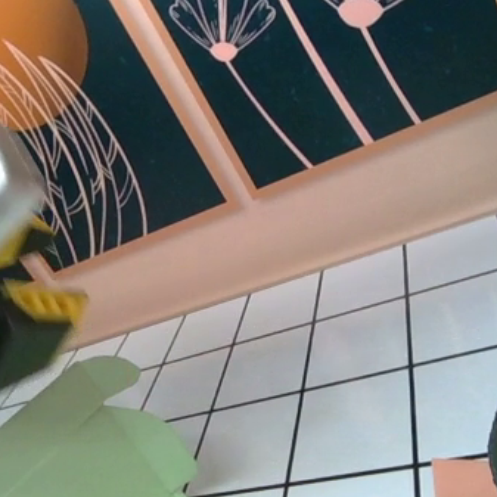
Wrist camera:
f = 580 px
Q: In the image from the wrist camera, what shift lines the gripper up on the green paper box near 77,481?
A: left by 8 cm and down by 27 cm
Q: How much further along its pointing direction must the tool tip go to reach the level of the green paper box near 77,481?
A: 21 cm
